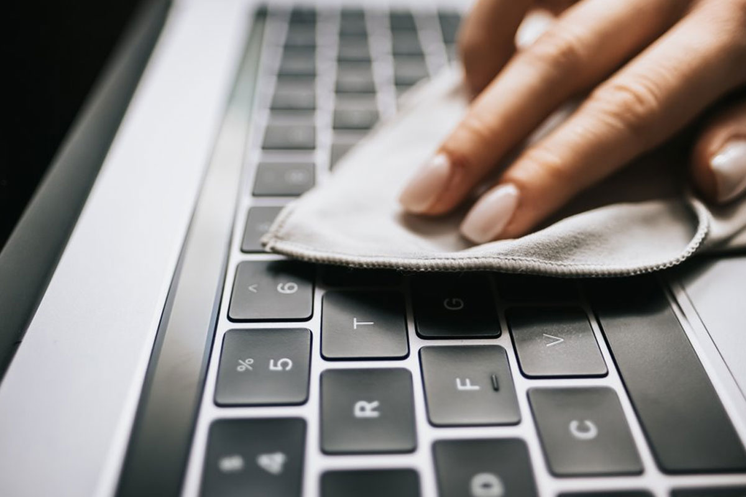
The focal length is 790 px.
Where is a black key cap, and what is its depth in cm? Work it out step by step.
Position in the image: (583, 432)
Opposite edges: (528, 391), (640, 473)
Apparent span = sqrt((640 - 528)**2 + (473 - 391)**2) = 139 px
True span ~ 2.2 cm
Distance = focal length * true span / apparent span = 790 * 2.2 / 139 = 12.5 cm
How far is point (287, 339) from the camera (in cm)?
13.8
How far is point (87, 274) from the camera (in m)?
0.149
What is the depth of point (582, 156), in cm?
16.0
